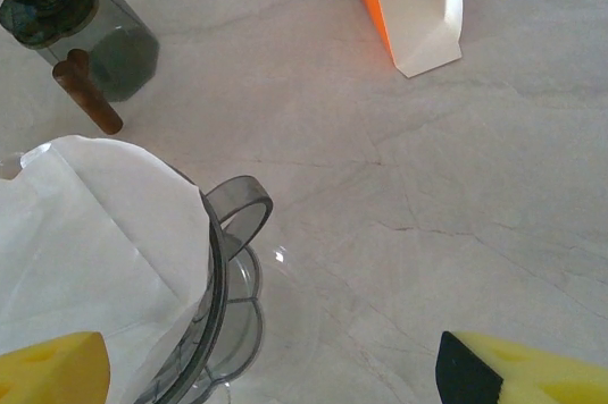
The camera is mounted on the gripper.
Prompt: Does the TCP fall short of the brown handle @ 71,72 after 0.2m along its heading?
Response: yes

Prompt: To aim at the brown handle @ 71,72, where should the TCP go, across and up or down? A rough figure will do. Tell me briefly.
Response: Move the gripper 0.15m left and 0.00m up.

